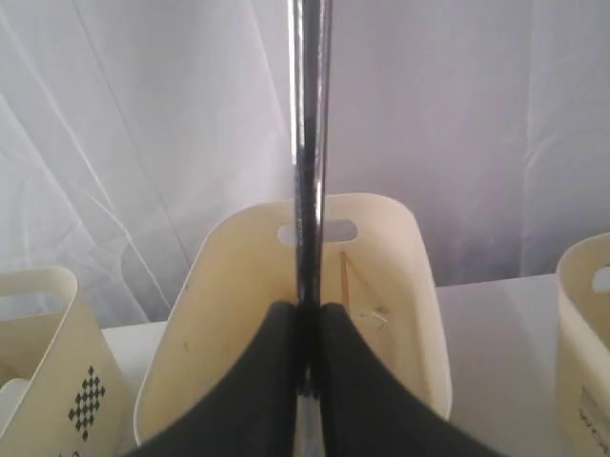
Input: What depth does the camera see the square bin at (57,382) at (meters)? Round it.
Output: 0.35
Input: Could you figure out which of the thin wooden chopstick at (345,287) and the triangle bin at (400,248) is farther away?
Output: thin wooden chopstick
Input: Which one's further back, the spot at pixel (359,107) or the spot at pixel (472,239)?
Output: spot at pixel (472,239)
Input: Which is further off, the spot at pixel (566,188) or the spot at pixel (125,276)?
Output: spot at pixel (125,276)
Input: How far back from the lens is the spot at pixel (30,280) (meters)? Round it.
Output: 0.43
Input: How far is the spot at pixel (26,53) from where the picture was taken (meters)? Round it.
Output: 0.44
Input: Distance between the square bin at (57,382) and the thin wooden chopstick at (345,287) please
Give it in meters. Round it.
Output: 0.27
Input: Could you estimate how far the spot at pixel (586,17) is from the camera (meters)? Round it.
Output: 0.41
